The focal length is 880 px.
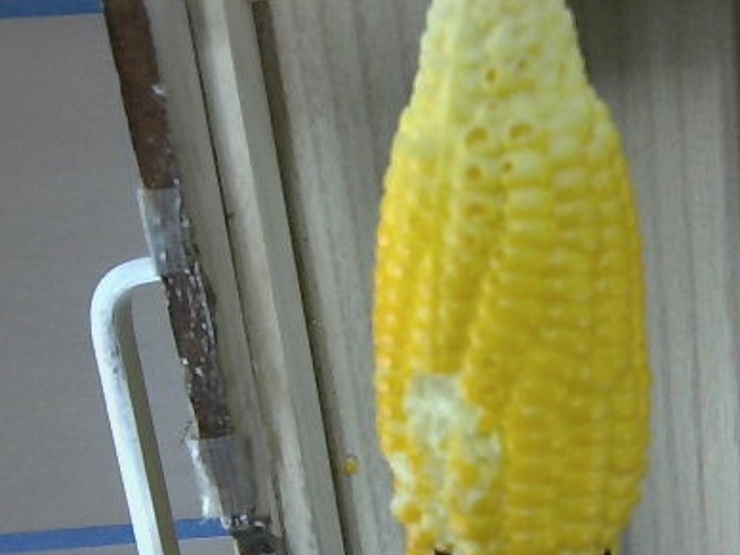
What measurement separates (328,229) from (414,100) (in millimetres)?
150

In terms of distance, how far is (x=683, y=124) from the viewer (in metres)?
0.278

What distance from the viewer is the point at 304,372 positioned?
0.281 meters

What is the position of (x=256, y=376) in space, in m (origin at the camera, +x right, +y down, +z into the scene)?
(-0.032, 0.028, 0.257)

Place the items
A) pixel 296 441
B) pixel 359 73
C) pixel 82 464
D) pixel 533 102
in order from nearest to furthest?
pixel 533 102 < pixel 296 441 < pixel 359 73 < pixel 82 464

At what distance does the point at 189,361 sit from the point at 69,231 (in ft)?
0.676

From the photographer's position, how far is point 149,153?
0.216m

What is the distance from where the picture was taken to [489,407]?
135mm

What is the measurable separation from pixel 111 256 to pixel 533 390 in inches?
12.20

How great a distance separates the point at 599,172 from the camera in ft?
0.433

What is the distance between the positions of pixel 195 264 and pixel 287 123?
83 millimetres

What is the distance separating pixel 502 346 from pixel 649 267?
173mm

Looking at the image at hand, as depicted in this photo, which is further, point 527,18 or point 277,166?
point 277,166

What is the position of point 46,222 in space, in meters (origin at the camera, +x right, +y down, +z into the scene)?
(-0.142, -0.025, 0.407)

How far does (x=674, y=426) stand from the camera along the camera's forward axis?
298 mm

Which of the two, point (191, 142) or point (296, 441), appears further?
point (296, 441)

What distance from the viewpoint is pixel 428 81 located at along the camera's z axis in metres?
0.140

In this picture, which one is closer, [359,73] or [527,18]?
[527,18]

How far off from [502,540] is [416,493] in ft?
0.054

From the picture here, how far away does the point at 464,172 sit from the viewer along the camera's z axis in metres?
0.133

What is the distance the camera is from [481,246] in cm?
13.3

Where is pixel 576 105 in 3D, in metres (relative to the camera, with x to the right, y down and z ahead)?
(0.031, -0.026, 0.132)

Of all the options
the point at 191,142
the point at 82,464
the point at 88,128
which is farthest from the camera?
the point at 82,464
